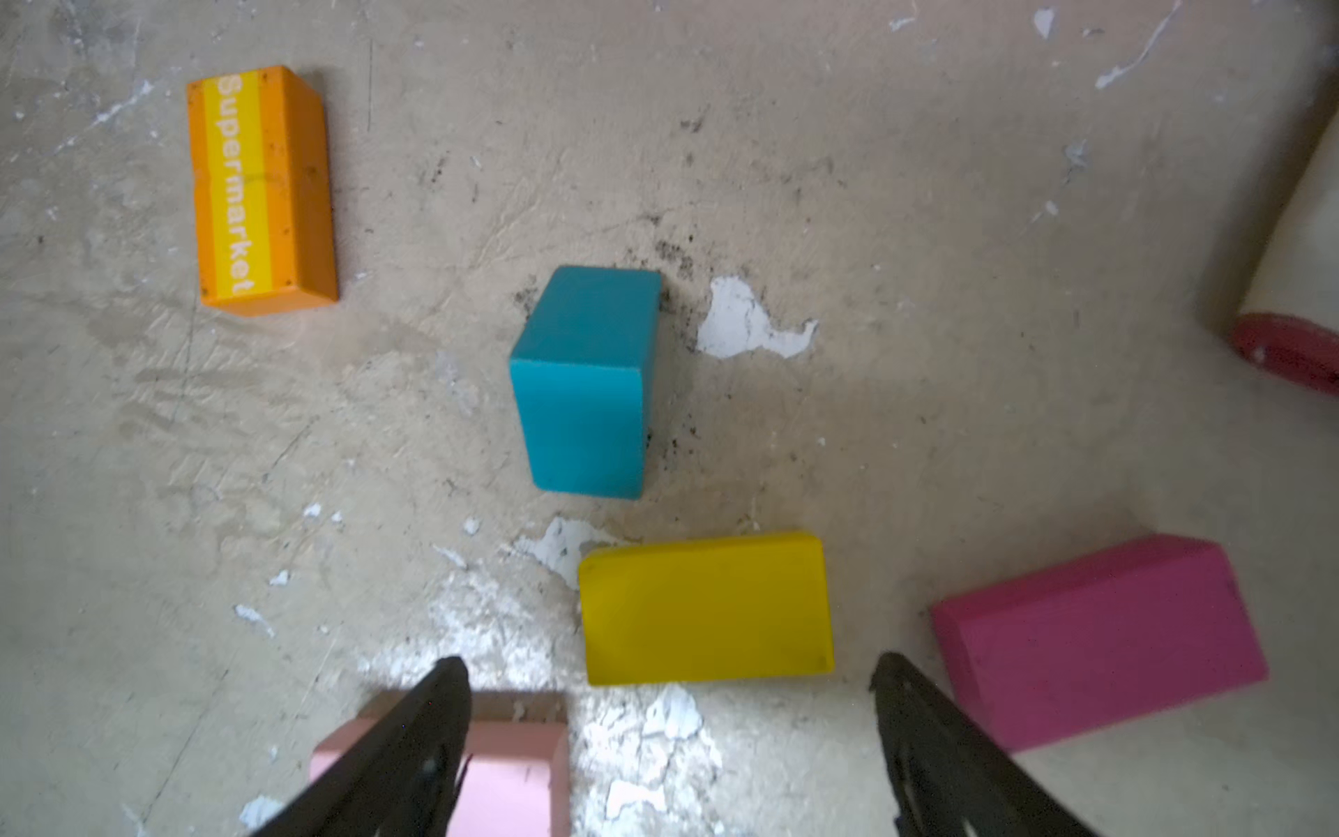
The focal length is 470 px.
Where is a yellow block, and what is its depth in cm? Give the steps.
Pixel: (699, 608)
Edges: (583, 620), (827, 601)
Size in the image = √((827 - 583)² + (620 - 601)²) = 245 px
Physical size ≈ 5.7 cm
Depth = focal length × physical size / size in the image = 470 × 5.7 / 245 = 10.9 cm
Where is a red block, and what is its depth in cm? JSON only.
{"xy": [1118, 635], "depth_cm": 10.4}
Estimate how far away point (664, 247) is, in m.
0.130
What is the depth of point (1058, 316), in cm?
12.2
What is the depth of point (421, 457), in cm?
13.1
